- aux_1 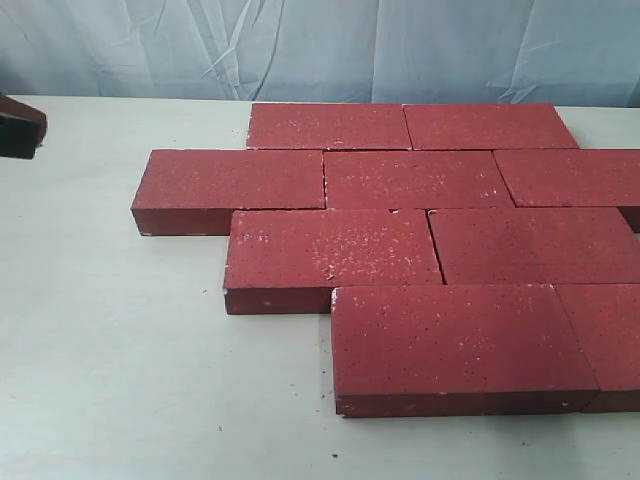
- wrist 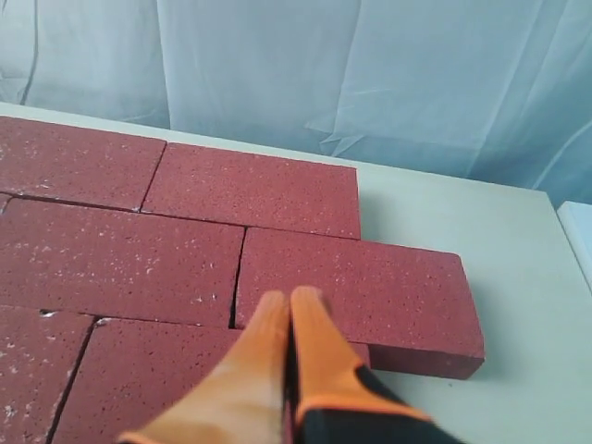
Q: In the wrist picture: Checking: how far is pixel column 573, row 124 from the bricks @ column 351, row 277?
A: 430 mm.
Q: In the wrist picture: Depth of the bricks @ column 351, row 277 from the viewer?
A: 459 mm.
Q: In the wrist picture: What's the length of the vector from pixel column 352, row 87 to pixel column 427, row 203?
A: 190 mm.
